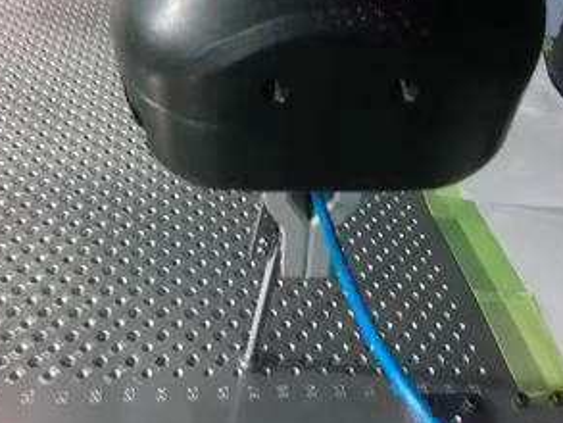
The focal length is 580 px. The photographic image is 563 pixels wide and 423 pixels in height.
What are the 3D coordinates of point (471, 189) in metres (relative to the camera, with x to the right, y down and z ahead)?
(0.194, -0.022, 0.606)

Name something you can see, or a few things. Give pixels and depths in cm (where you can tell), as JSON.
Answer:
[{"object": "thin upright post", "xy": [260, 304], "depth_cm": 35.8}, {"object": "blue cable", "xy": [366, 337]}]

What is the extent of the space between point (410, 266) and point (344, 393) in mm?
147

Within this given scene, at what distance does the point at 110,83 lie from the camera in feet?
2.074

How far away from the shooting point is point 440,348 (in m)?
0.438

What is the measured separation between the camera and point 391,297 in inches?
18.60

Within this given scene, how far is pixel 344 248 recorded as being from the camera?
0.500 meters

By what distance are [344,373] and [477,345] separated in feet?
0.372

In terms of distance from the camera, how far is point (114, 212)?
19.04 inches

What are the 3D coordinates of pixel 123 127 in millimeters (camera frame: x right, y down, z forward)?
(-156, -82, 576)

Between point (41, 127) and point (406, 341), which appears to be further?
point (41, 127)

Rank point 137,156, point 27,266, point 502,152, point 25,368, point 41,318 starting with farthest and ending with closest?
point 502,152 → point 137,156 → point 27,266 → point 41,318 → point 25,368

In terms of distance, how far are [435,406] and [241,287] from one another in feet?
0.532

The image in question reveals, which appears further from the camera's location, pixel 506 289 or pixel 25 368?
pixel 506 289

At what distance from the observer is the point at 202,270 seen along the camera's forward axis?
45.3 centimetres

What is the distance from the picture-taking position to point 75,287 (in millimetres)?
419

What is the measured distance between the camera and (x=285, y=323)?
43.0 cm

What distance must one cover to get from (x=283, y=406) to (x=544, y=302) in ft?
0.837
